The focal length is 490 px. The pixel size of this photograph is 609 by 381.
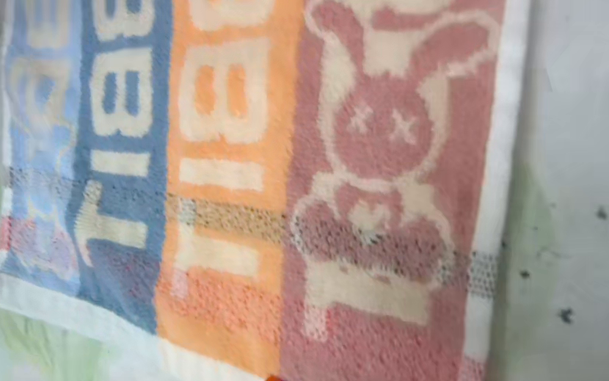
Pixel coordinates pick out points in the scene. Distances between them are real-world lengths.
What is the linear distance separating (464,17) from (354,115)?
0.04 meters

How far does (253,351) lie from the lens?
174 millimetres

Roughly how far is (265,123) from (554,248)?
0.318ft

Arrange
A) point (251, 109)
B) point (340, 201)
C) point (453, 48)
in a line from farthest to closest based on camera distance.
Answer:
point (251, 109)
point (340, 201)
point (453, 48)

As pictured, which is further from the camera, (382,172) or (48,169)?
(48,169)

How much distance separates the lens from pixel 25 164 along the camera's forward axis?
0.859 feet

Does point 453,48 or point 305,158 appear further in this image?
point 305,158

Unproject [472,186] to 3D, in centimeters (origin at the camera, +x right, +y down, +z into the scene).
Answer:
(4.4, -0.1, 12.5)

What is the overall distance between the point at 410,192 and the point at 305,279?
0.05 m

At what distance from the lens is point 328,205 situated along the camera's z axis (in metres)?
0.15

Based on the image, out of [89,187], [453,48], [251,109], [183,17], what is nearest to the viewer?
[453,48]

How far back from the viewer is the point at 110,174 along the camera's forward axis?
0.22m

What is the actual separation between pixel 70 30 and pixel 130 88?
0.178 feet

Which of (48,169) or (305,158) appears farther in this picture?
(48,169)

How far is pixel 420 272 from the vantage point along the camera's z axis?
13.5cm

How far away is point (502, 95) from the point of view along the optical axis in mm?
119

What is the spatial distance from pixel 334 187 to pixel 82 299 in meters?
0.15

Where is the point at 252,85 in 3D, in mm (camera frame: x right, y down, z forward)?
(-17, -33, 171)

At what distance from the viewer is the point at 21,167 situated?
26.4cm

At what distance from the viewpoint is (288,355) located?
16.5cm

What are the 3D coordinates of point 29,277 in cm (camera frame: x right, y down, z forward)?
(-14.0, 4.2, 26.9)

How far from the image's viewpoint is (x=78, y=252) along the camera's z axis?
0.786 feet

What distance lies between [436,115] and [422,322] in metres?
0.05
